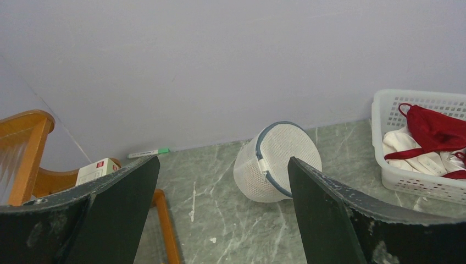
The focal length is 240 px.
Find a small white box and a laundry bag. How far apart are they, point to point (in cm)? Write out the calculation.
Small white box: pixel (104, 167), depth ≈ 40.2 cm
Laundry bag: pixel (282, 142), depth ≈ 48.8 cm
Difference in the image plane ≈ 32.3 cm
Depth difference = 48.8 - 40.2 = 8.6 cm
Total distance = √(difference in the image plane² + depth difference²) = √(32.3² + 8.6²) = 33.4 cm
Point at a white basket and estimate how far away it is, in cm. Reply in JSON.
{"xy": [445, 189], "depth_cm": 42.0}
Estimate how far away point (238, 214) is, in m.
0.511
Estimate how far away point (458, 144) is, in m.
0.462
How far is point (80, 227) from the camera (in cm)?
7.3
